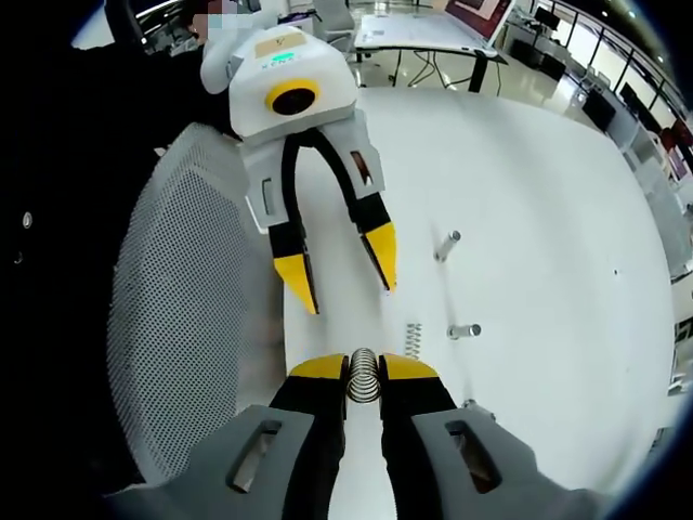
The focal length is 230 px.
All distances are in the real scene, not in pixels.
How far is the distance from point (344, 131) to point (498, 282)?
24.3 cm

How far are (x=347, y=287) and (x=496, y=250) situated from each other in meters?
0.199

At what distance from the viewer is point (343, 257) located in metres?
0.273

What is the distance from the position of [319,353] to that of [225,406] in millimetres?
122

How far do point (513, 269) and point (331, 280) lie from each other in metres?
0.235

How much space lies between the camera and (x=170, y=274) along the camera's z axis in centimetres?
16.4

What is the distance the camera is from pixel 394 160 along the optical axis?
32.5 centimetres

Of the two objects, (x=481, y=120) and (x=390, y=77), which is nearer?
(x=481, y=120)

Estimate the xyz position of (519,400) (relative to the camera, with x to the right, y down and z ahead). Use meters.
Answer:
(0.202, 0.177, 0.188)

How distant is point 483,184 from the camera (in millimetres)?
300

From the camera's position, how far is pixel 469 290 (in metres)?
0.246

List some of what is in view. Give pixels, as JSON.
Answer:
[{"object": "small metal spring", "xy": [365, 375]}]

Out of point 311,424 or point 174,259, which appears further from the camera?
point 174,259

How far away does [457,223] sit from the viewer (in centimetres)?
27.9

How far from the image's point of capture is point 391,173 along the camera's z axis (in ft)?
1.034

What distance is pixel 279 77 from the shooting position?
76 mm

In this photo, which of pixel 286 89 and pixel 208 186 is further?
pixel 208 186

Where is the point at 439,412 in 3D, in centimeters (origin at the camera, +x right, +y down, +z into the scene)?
(2.7, 4.9, 5.8)
